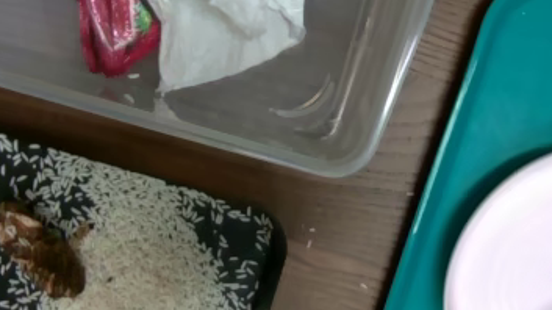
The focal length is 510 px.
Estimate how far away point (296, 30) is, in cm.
28.5
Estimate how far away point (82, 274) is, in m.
0.32
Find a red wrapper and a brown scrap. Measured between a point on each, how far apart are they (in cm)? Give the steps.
Red wrapper: at (121, 30), depth ≈ 27.7 cm
Brown scrap: at (44, 254), depth ≈ 30.5 cm
Difference in the image plane ≈ 13.6 cm
Depth difference = 30.5 - 27.7 = 2.8 cm
Total distance = √(difference in the image plane² + depth difference²) = √(13.6² + 2.8²) = 13.9 cm
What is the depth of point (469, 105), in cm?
31.6
